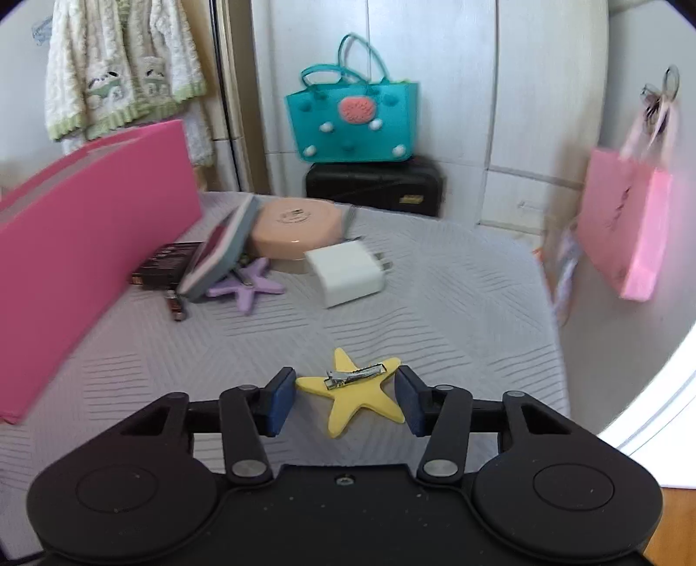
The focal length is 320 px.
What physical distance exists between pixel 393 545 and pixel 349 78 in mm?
1002

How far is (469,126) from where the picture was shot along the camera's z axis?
80.0 centimetres

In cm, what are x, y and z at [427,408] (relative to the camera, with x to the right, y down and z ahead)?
(2.6, 3.3, 9.4)

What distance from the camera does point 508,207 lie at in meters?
0.933

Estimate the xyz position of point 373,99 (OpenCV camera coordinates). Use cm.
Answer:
(7.0, -48.0, 66.3)

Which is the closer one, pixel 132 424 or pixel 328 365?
pixel 132 424

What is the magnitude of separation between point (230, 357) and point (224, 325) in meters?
0.030

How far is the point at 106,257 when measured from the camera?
8.40 inches

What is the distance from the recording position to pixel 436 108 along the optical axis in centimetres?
79.2

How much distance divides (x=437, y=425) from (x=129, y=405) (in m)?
0.171

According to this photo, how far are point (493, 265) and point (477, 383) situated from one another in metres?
0.119

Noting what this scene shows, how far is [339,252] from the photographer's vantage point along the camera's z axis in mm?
226

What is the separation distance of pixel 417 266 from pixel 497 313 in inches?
2.80

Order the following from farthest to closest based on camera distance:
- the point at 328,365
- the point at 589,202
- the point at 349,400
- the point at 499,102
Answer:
the point at 499,102 → the point at 589,202 → the point at 328,365 → the point at 349,400

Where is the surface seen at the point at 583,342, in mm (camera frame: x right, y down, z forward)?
(678, 119, 725)

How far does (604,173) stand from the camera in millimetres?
542

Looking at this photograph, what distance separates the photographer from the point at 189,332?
19.6cm

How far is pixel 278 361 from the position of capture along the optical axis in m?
0.178

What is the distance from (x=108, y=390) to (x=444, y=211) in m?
1.040

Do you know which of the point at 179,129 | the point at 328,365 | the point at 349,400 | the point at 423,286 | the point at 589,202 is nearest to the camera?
the point at 349,400

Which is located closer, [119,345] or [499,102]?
[119,345]

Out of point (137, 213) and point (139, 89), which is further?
point (139, 89)

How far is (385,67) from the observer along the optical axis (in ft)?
2.448
